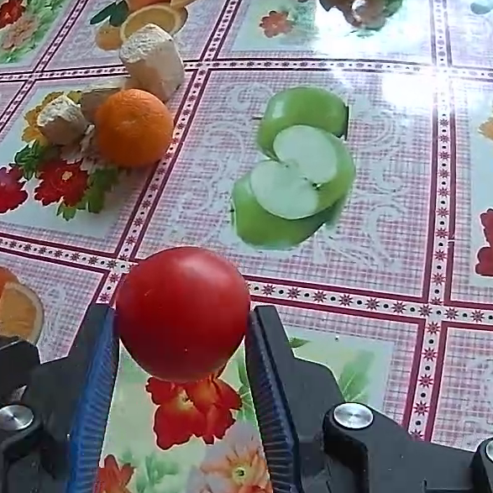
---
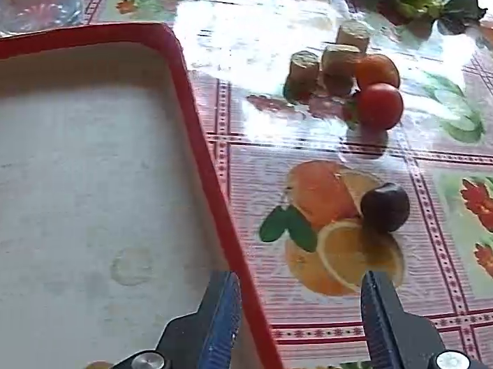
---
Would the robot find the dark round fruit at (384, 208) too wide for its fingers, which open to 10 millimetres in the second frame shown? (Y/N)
Y.
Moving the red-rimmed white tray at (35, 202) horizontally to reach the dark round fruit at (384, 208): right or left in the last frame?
Right.
